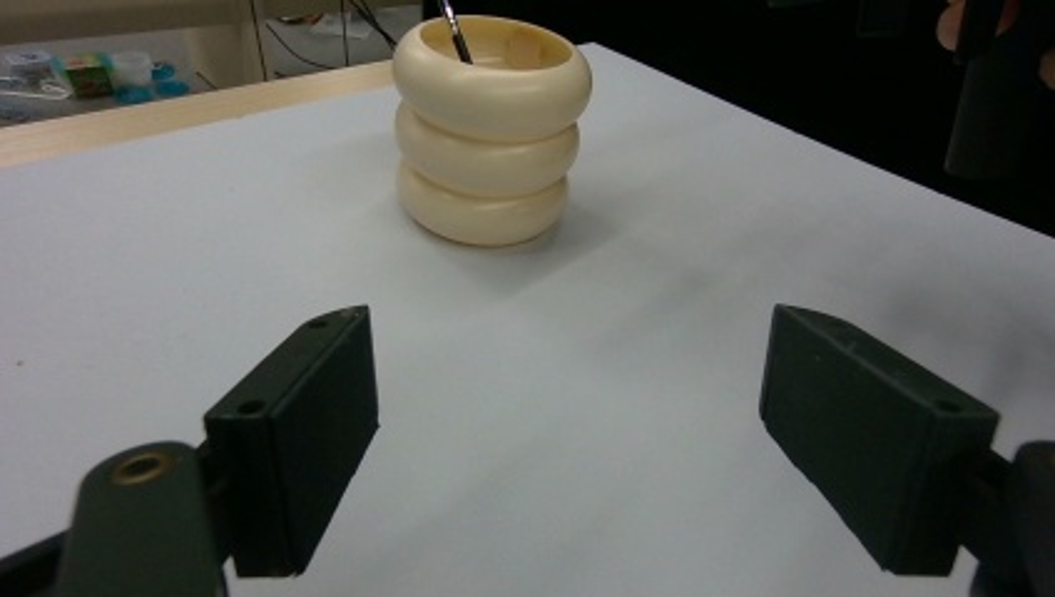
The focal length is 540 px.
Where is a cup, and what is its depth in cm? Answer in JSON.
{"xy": [488, 110], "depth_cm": 24.9}
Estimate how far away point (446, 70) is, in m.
0.247
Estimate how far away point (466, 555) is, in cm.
18.5
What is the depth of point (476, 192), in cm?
28.0
